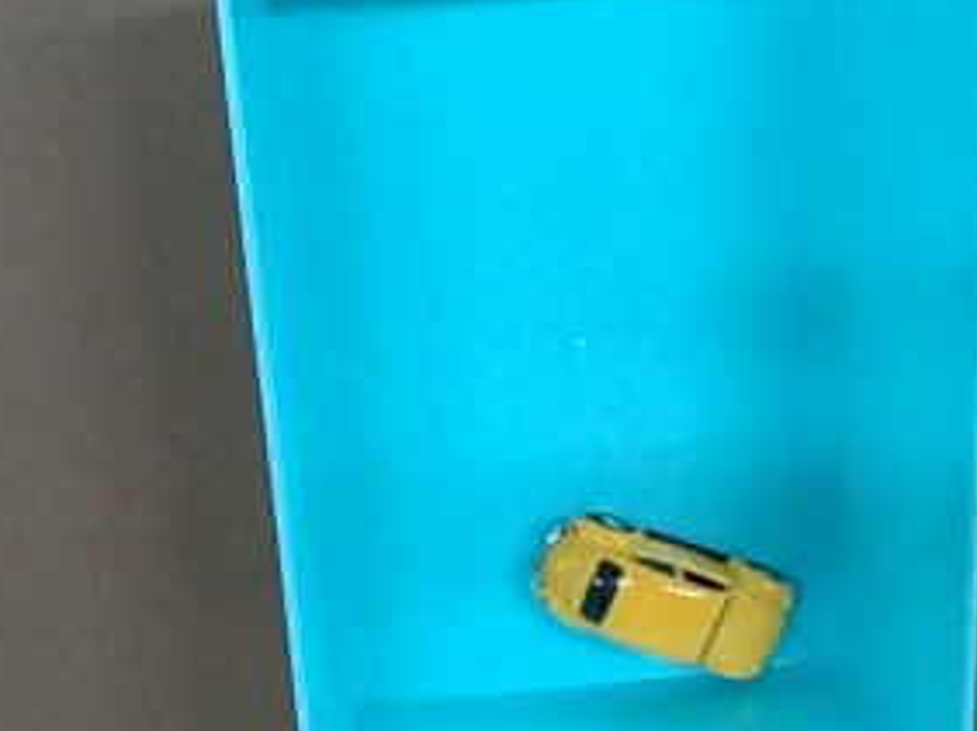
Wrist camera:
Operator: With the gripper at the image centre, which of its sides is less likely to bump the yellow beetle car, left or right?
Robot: Left
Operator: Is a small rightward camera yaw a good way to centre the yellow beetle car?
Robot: Yes
